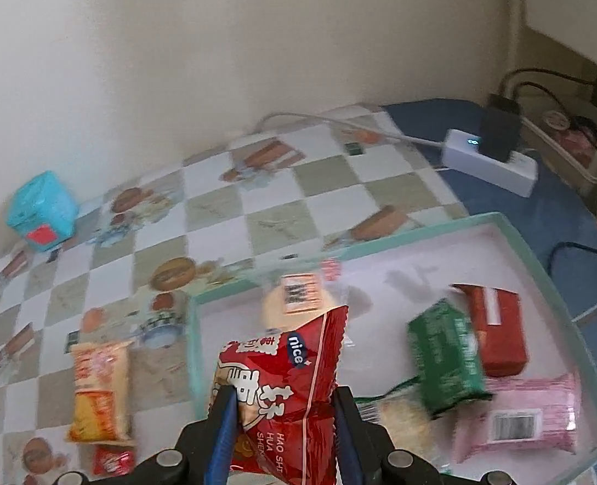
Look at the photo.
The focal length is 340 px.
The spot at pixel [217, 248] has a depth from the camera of 33.1 cm.
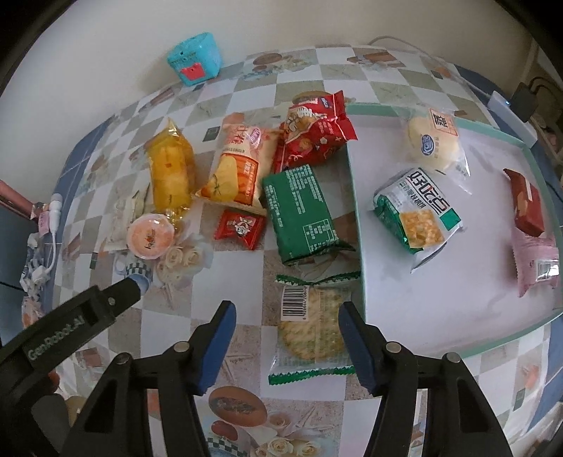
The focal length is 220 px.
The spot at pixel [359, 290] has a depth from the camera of 14.7 cm.
